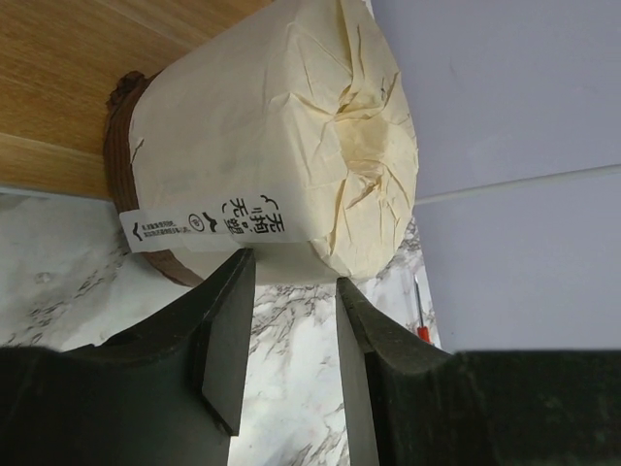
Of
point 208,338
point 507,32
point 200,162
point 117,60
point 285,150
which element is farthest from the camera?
point 507,32

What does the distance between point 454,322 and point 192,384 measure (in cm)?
54.7

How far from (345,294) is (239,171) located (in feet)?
0.173

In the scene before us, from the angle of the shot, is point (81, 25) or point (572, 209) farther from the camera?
point (572, 209)

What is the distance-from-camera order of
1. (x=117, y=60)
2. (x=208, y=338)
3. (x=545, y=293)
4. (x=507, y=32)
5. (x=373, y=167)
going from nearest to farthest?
(x=208, y=338) → (x=373, y=167) → (x=117, y=60) → (x=507, y=32) → (x=545, y=293)

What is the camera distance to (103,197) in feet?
0.605

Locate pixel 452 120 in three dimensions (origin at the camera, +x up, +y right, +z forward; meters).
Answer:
(0.142, 0.169, 0.459)

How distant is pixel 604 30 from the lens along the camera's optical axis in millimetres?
355

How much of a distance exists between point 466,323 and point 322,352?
0.302 m

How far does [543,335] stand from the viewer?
1.598 feet

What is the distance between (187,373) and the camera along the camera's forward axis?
0.064 metres

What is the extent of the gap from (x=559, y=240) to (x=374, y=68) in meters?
0.391

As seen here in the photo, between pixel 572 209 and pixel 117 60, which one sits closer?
pixel 117 60

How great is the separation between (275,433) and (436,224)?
1.138 feet

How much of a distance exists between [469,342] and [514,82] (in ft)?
1.166

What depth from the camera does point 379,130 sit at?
0.162 meters

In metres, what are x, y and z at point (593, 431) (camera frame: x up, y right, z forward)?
(-0.015, 0.022, 0.029)

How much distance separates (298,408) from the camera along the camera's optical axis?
30.0 cm

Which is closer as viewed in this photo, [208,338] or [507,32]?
[208,338]

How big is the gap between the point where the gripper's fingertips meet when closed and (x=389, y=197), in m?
0.054

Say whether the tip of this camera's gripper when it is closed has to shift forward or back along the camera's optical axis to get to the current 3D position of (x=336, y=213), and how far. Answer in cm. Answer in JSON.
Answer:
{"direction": "back", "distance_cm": 2.2}

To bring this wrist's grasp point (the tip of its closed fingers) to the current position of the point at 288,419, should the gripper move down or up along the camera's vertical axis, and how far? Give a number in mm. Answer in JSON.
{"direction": "down", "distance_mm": 121}

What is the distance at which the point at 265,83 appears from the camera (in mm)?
115

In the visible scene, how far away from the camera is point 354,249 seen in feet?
0.452

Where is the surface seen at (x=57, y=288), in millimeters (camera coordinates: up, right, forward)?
(-23, -117, 173)

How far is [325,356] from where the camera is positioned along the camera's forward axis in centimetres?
33.3

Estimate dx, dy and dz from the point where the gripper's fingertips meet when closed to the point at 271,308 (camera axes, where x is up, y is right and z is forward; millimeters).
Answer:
(-34, -25, 133)
